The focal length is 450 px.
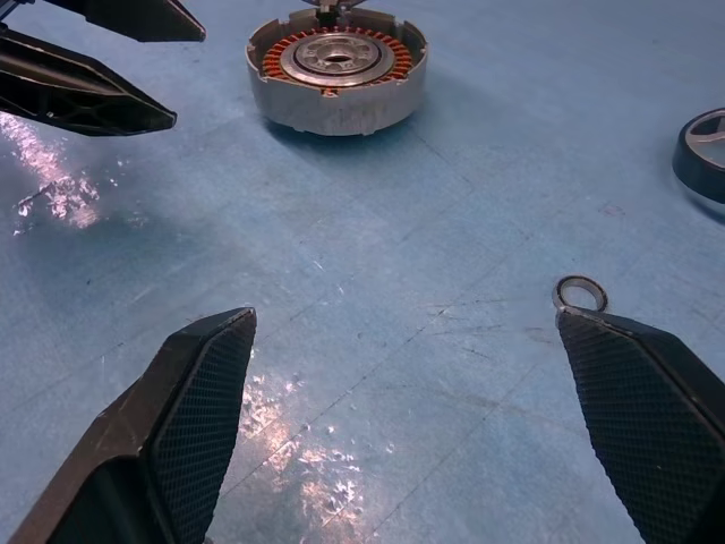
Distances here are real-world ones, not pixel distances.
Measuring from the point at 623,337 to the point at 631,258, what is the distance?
13.8 centimetres

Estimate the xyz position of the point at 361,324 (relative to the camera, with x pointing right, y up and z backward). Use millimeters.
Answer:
(2, -19, -169)

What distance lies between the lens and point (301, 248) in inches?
7.60

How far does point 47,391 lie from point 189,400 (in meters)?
0.124

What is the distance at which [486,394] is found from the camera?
152mm

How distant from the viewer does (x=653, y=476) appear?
7.1cm

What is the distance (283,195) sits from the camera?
0.703 ft

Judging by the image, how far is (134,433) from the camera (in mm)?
61

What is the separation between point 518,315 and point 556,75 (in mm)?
210

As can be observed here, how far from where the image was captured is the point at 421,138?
246mm

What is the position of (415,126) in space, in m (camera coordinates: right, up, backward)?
(0.033, 0.084, -0.253)

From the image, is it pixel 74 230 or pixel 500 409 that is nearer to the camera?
pixel 500 409

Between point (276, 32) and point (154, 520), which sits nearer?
point (154, 520)

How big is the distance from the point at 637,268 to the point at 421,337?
10.2 centimetres

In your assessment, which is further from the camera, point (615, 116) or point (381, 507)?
point (615, 116)

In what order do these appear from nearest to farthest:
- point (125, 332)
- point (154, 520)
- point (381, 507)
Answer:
1. point (154, 520)
2. point (381, 507)
3. point (125, 332)

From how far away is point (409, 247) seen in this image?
7.69 inches

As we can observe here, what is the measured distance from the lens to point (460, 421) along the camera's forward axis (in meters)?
0.147

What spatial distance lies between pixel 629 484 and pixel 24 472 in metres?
0.170

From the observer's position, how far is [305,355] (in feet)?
0.531

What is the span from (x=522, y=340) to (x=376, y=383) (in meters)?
0.058

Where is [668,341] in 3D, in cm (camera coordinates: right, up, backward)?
(5.3, -1.1, -7.5)

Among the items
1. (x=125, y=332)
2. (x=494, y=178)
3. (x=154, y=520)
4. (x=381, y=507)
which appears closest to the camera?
(x=154, y=520)
